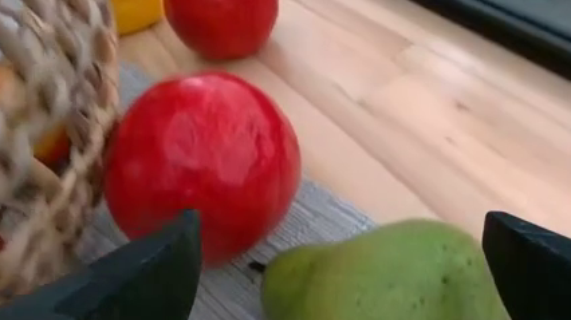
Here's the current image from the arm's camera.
Input: Which object has the greater depth, the surface at (54, 309) or the surface at (422, 135)?
Output: surface at (422, 135)
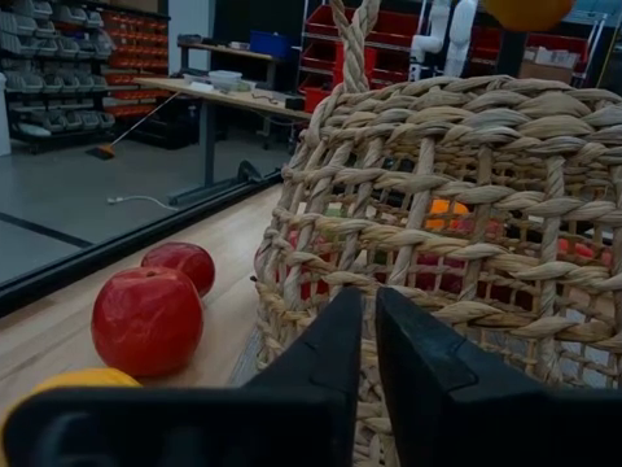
Input: Which object has the greater depth, the surface at (43, 114) or the surface at (309, 68)?
Output: surface at (309, 68)
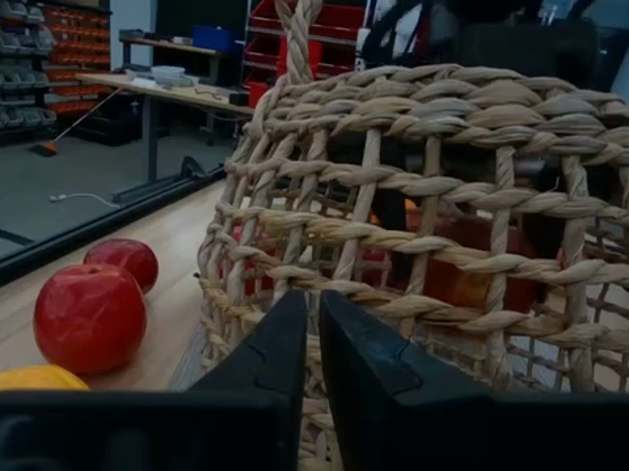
Input: Which object has the greater depth, the surface at (581, 123) or the surface at (182, 272)?
Output: surface at (182, 272)
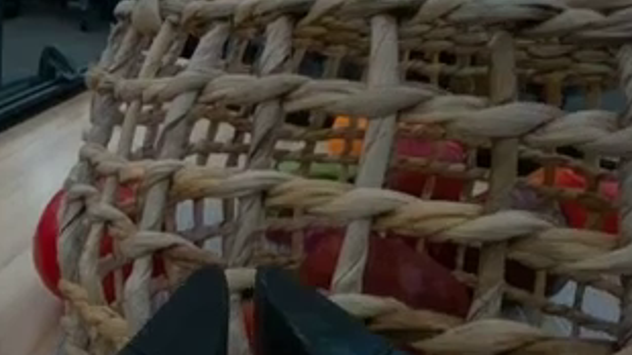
Input: Which object has the greater depth, the surface at (400, 94) or the surface at (194, 307)?
Output: surface at (400, 94)
